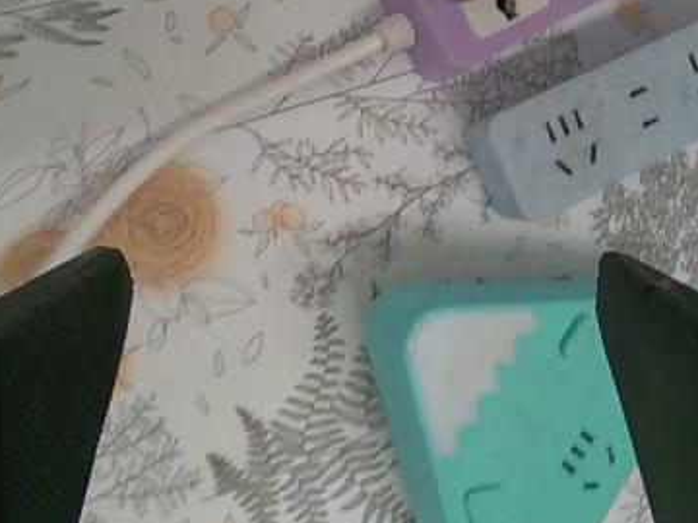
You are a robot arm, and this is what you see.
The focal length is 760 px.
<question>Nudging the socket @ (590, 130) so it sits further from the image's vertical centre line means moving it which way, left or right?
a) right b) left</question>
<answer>a</answer>
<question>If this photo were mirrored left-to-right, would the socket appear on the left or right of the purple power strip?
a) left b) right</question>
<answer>a</answer>
